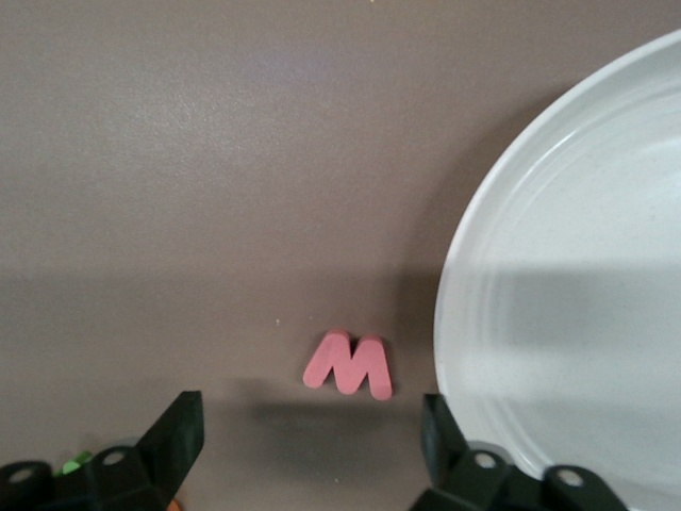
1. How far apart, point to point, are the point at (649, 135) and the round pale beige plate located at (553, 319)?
roughly 2.9in
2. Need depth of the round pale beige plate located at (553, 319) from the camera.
6.1in from the camera.
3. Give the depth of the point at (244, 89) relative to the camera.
6.3in.
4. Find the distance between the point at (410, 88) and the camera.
Close to 6.1in.
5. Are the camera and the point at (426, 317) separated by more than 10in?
no
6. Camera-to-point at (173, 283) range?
Roughly 6.7in from the viewpoint.
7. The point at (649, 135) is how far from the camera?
Its depth is about 5.7in.
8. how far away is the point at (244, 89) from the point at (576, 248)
About 5.5in.
